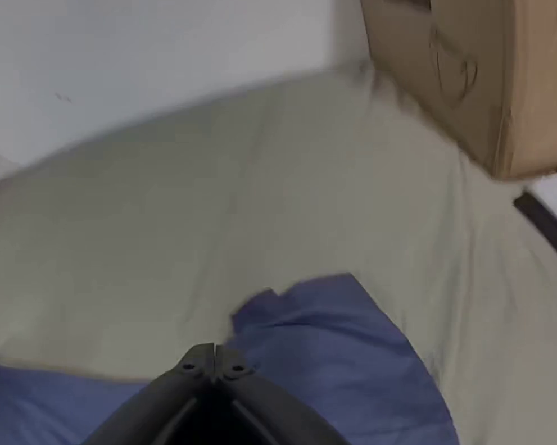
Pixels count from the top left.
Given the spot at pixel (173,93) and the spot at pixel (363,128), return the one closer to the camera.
the spot at pixel (363,128)
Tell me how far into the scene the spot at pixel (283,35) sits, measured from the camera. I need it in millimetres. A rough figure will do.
775 mm
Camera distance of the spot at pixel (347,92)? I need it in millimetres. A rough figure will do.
665 mm
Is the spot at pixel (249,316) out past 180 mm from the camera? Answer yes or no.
yes
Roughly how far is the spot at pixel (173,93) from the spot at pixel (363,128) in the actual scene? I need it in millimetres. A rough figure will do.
588 mm
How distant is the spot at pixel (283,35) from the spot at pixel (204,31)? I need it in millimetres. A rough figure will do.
214 mm
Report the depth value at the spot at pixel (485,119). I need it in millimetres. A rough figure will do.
374 mm
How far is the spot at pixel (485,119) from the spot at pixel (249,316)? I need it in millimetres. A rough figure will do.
396 mm
